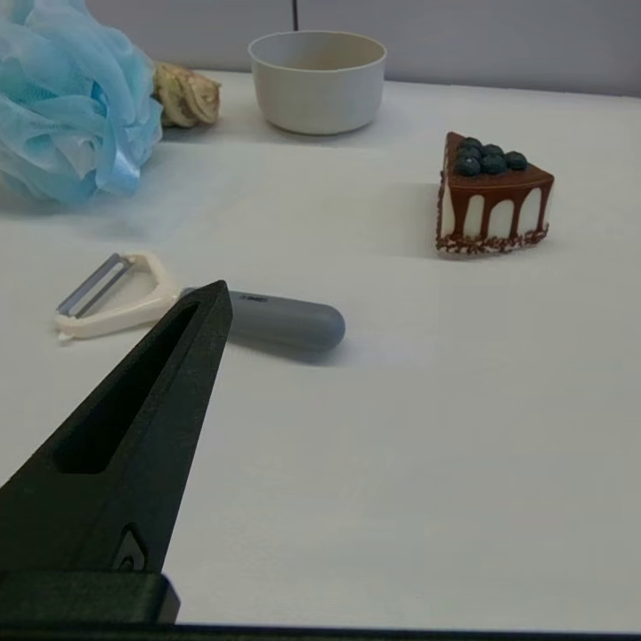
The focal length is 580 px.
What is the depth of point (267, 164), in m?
0.46
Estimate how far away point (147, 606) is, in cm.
6.1
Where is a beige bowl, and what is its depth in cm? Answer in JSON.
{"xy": [333, 85], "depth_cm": 45.5}
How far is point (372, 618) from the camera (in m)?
0.19
